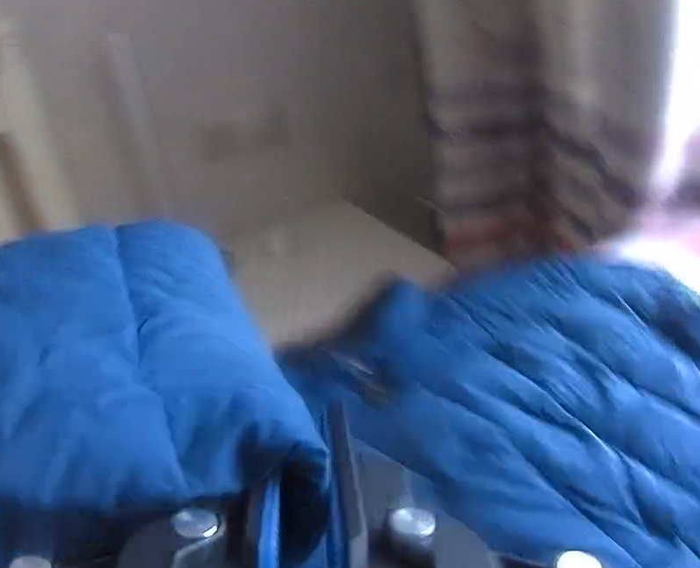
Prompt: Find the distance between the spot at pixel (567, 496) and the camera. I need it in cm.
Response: 23.6 centimeters

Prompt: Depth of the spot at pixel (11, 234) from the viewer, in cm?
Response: 86.0 centimeters

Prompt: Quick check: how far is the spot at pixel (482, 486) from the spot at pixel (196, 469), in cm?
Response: 19.9 centimeters

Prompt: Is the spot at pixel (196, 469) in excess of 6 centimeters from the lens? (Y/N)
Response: Y

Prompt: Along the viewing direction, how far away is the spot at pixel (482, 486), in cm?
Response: 25.3 centimeters

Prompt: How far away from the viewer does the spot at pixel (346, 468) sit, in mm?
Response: 89 millimeters

